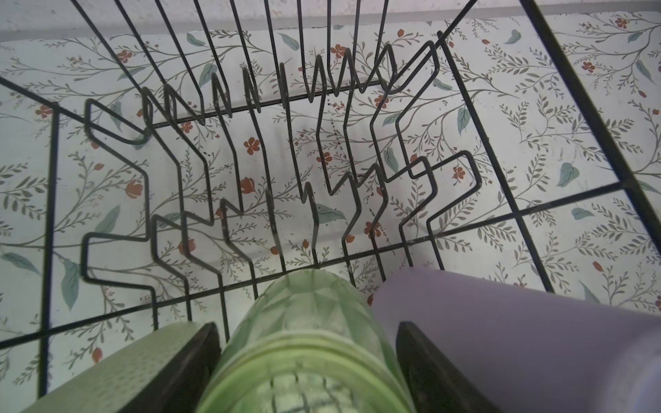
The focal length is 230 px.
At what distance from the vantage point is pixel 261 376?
65 mm

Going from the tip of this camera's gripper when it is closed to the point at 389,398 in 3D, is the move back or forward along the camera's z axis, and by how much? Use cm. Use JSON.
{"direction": "back", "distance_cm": 3.2}

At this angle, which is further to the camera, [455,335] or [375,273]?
[375,273]

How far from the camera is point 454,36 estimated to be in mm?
279

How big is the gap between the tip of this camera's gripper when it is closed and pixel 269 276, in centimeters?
11.7

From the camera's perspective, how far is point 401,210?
22.5 cm

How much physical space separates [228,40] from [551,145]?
37.3 centimetres

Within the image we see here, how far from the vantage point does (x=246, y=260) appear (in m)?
0.209

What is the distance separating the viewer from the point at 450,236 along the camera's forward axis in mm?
221

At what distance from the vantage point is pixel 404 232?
8.67 inches

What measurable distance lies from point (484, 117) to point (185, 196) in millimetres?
324

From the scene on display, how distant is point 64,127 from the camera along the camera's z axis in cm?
23.3

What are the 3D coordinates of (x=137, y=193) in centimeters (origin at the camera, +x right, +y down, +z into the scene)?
(-16.4, -1.0, 22.0)

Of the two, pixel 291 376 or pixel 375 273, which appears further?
pixel 375 273

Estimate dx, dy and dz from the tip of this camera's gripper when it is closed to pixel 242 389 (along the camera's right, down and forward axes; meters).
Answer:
(-0.018, -0.002, -0.029)

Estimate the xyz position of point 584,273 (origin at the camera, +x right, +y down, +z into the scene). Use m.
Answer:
(0.258, 0.060, 0.218)

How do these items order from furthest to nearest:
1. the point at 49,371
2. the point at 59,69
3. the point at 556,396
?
the point at 59,69 > the point at 49,371 > the point at 556,396

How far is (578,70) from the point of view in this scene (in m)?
0.274

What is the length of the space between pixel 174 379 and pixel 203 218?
0.544 ft

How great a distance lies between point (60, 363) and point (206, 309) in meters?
0.118

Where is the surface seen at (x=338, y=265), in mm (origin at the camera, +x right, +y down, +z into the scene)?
(25, 52, 210)

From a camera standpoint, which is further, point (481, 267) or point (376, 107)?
point (376, 107)

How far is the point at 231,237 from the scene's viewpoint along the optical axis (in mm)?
213

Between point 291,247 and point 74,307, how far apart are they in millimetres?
188

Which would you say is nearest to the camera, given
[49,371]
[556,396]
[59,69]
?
[556,396]

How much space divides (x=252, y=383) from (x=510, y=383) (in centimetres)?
7.8

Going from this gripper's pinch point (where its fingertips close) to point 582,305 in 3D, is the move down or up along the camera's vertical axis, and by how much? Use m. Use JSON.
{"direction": "up", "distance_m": 0.021}
